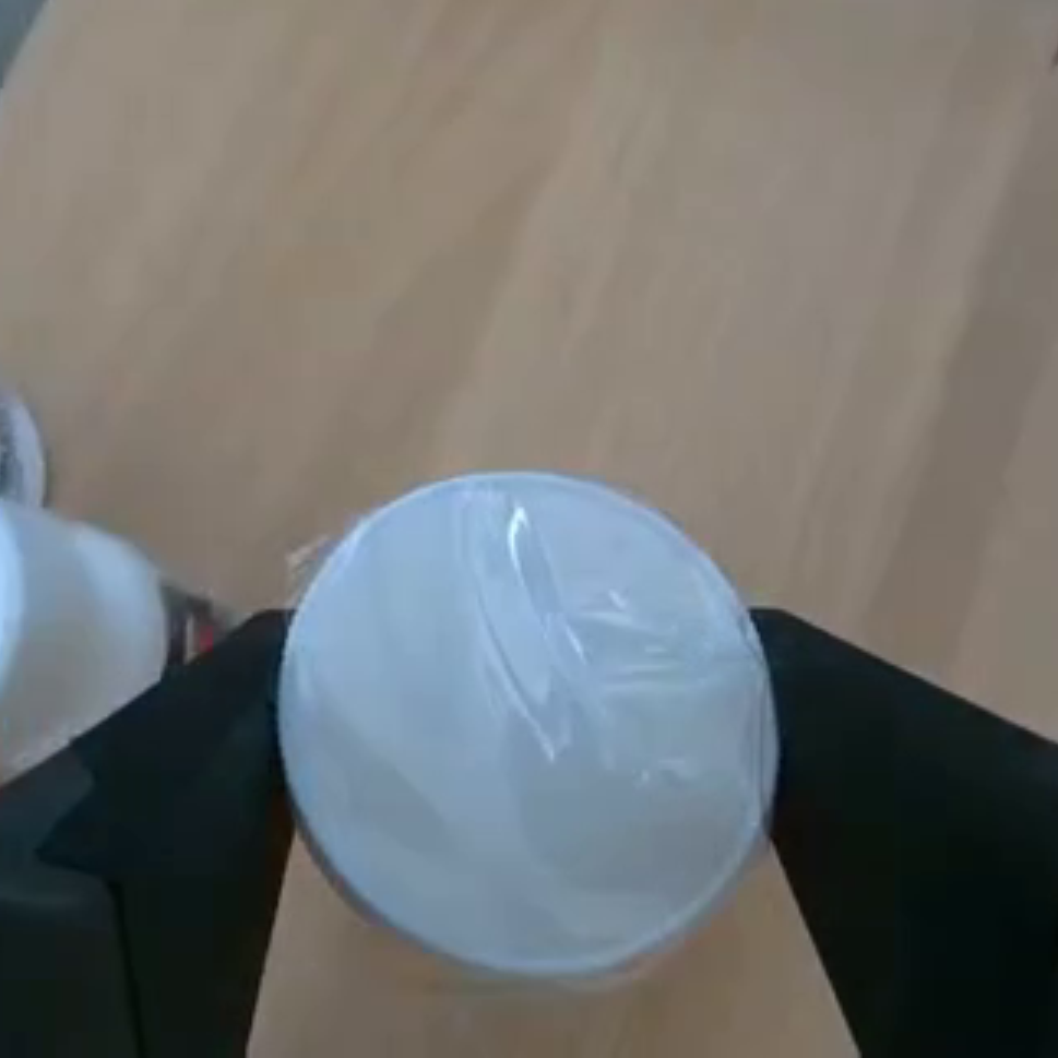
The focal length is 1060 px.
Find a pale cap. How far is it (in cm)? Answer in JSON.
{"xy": [519, 712], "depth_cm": 9.0}
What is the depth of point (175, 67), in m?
0.217
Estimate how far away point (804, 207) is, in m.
0.183
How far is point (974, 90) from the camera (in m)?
0.182
